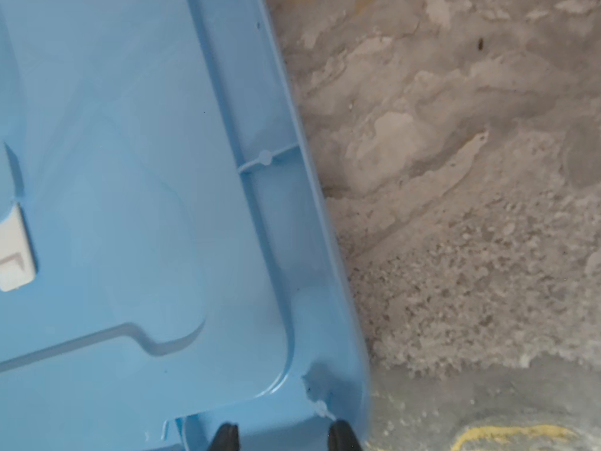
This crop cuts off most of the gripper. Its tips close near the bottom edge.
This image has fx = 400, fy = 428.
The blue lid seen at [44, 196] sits 11.4 cm from the gripper's fingertips.
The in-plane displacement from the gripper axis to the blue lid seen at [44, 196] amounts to 8.4 cm left and 2.9 cm up.
